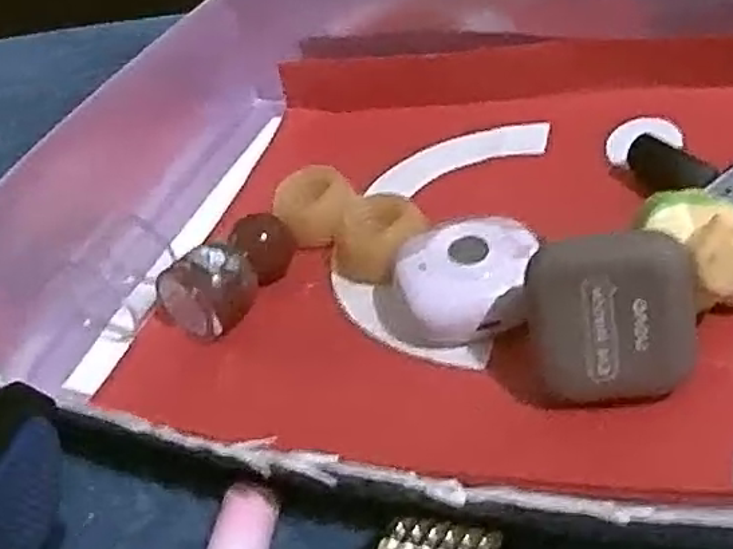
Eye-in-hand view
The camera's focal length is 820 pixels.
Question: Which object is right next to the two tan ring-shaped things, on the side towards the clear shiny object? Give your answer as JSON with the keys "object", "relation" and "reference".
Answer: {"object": "small dark brown ball", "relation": "next to", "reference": "two tan ring-shaped things"}

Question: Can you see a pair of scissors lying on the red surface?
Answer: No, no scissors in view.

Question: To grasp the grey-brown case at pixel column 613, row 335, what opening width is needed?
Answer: Approx. 4.8 centimetres

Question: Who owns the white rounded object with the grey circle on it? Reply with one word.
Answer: Unknown

